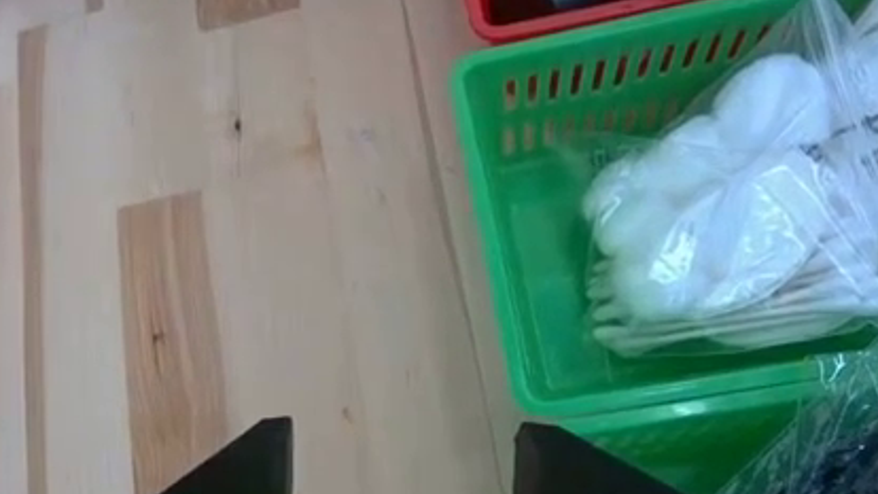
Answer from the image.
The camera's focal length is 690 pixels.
claw alignment to the green basket at (607, 77) (cm): right 8, up 5
remaining TCP advance to the green basket at (607, 77) (cm): 14
